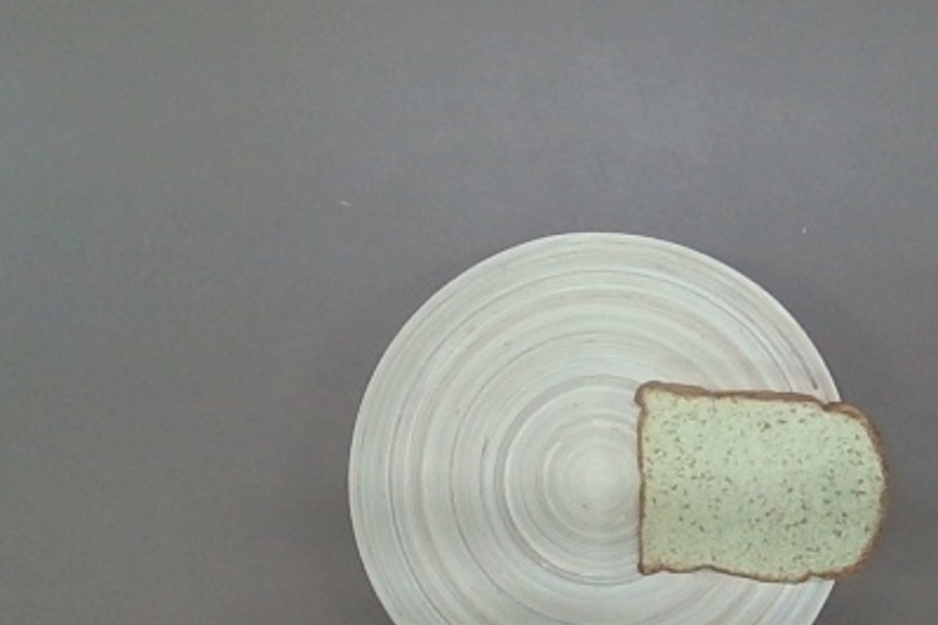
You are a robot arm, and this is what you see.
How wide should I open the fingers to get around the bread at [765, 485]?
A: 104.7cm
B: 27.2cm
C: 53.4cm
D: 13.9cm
D: 13.9cm
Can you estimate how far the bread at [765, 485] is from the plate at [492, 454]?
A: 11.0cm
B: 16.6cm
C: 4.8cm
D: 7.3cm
B: 16.6cm
